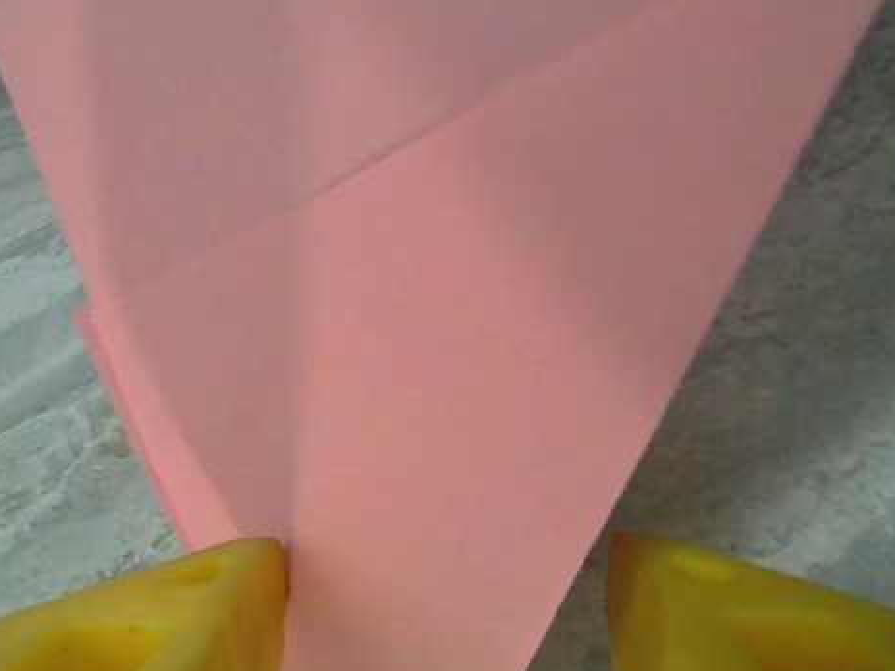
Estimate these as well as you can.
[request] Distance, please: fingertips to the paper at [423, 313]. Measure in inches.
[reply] Something like 1.3 inches.
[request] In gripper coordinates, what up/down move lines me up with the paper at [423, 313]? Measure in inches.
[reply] Move the gripper 1.2 inches up.
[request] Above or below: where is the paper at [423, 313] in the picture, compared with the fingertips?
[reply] In the picture, the paper at [423, 313] is above the fingertips.
